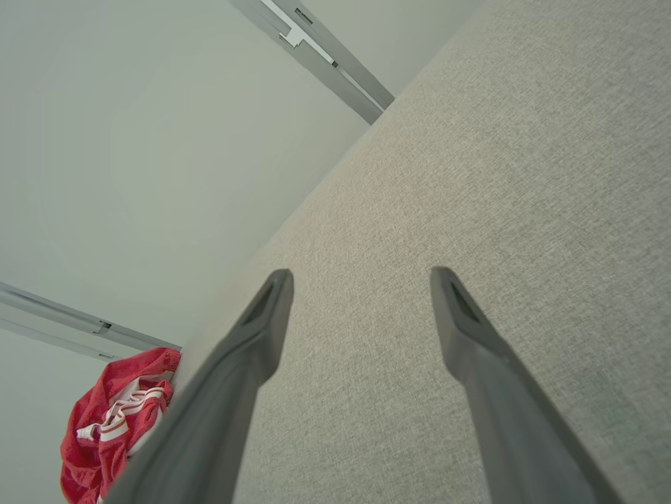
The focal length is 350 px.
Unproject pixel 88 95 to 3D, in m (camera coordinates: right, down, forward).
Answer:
(-0.487, -0.308, 0.678)

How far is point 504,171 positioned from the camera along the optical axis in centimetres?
20.3

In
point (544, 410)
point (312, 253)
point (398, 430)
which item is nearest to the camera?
point (544, 410)

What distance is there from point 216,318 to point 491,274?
461 millimetres

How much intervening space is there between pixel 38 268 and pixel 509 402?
122.1 centimetres

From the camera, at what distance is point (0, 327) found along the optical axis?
0.876m

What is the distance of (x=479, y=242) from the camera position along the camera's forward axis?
19.4cm

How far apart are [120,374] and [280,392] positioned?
1.344 ft

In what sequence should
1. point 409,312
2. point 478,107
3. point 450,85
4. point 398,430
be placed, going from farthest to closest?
point 450,85 > point 478,107 > point 409,312 > point 398,430

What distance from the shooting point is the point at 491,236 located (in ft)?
0.623

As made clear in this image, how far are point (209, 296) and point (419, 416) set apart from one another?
3.162 ft

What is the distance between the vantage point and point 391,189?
29.4cm

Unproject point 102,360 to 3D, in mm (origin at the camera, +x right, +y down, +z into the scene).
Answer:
(-654, 306, 977)

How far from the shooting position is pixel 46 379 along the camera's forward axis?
0.922 metres

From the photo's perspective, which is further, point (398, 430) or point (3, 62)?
point (3, 62)

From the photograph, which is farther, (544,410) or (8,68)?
(8,68)

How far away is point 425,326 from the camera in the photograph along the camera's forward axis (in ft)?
0.653

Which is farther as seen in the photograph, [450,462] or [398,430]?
[398,430]

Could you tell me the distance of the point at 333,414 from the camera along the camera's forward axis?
0.228 m

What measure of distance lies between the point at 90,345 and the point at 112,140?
613 millimetres

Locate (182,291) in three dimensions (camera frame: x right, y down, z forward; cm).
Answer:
(-44.9, 11.7, 103.1)

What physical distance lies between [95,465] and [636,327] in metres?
0.607

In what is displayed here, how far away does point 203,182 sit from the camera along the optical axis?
810mm
